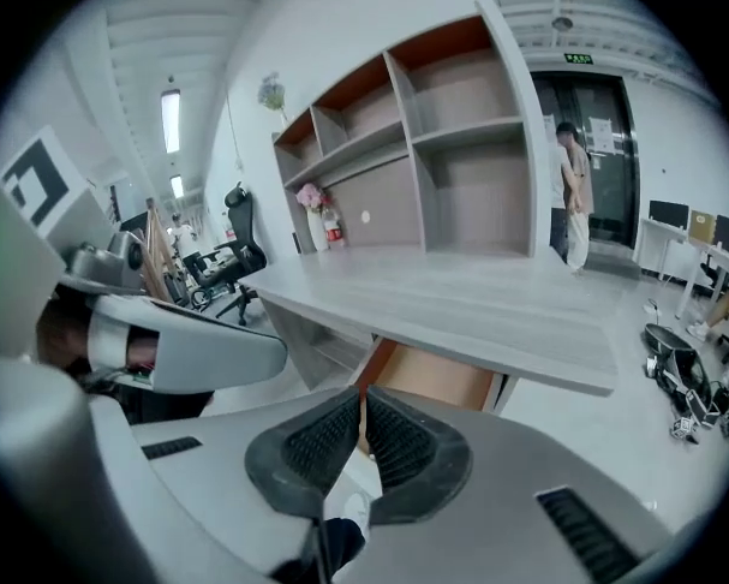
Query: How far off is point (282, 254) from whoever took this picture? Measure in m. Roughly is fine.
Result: 1.39 meters or so.
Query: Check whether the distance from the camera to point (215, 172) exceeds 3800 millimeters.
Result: no
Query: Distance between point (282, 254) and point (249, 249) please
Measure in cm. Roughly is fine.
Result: ~35 centimeters
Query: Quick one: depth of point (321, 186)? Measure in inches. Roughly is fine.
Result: Somewhere near 29 inches.
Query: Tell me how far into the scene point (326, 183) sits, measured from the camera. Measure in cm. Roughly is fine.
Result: Close to 71 centimeters.
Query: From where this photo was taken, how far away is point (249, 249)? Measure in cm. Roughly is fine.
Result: Its depth is about 142 centimeters.
